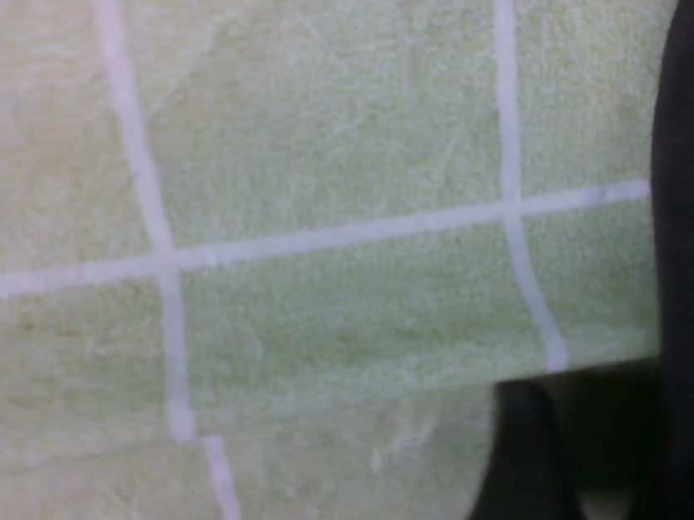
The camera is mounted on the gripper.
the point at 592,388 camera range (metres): 0.112
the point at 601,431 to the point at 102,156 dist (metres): 0.083
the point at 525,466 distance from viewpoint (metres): 0.091
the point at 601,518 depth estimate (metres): 0.118
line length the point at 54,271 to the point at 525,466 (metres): 0.066
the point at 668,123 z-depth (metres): 0.097
